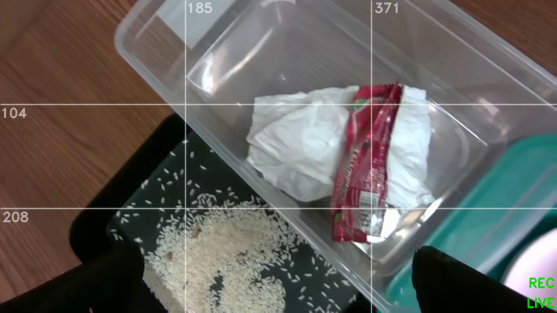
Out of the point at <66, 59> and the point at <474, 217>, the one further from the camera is the point at <66, 59>.
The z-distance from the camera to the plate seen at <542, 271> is 246 mm.
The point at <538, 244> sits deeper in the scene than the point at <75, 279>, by 174 mm.
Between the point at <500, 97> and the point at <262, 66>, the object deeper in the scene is the point at <262, 66>.
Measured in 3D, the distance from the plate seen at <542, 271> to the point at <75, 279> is 340 mm.
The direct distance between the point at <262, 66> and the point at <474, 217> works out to 262 mm.
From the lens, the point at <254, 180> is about 206 mm away.
